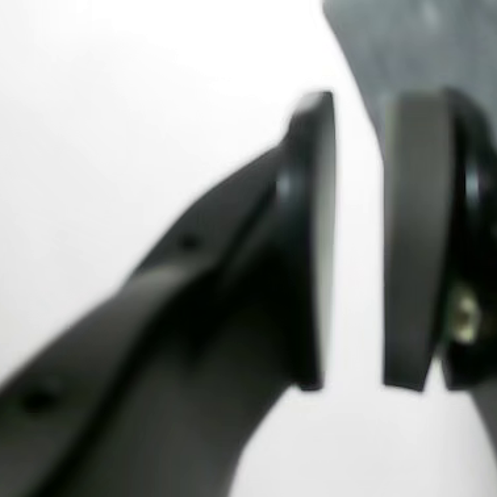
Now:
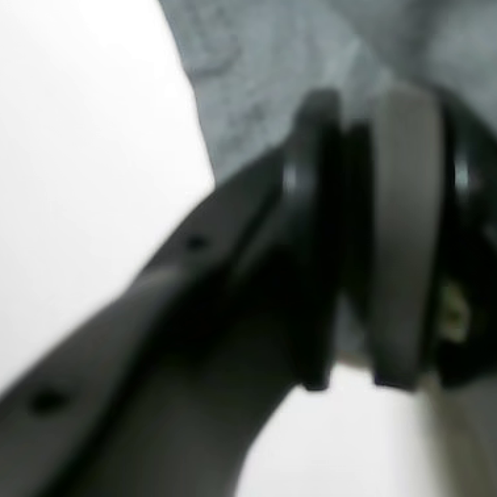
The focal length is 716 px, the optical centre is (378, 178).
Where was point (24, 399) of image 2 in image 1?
on the gripper
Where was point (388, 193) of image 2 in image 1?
moved
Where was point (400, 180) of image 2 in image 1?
moved
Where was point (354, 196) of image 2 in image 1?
moved
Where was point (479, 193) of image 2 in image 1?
on the gripper
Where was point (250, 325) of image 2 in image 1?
on the gripper
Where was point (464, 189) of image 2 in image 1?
on the gripper
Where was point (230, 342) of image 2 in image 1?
on the gripper
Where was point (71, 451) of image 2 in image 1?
on the gripper
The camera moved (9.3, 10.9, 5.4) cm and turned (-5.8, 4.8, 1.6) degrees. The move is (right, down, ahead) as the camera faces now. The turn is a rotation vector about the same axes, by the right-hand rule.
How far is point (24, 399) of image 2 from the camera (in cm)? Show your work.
In image 1: it moves with the camera, so can't triangulate
Depth ≈ 6.1 cm
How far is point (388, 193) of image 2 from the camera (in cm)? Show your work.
In image 1: it moved, so can't triangulate
Depth ≈ 8.9 cm
